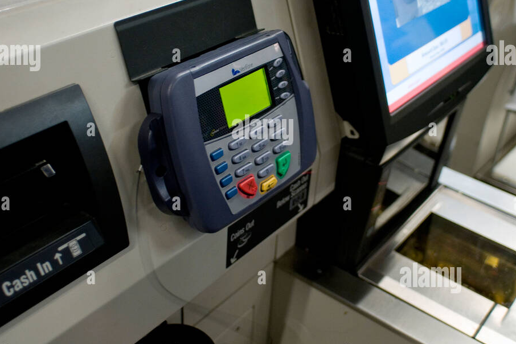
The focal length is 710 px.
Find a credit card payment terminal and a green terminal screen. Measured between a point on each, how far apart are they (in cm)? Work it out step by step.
Credit card payment terminal: pixel (227, 130), depth ≈ 67.7 cm
Green terminal screen: pixel (245, 97), depth ≈ 69.0 cm
Difference in the image plane ≈ 3.7 cm
Depth difference = 69.0 - 67.7 = 1.3 cm
Total distance = sqrt(difference in the image plane^2 + depth difference^2) = sqrt(3.7^2 + 1.3^2) = 3.9 cm
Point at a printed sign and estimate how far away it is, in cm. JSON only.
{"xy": [266, 218], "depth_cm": 80.9}
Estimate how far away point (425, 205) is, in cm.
113.3
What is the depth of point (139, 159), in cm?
67.5
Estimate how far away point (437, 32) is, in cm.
87.2
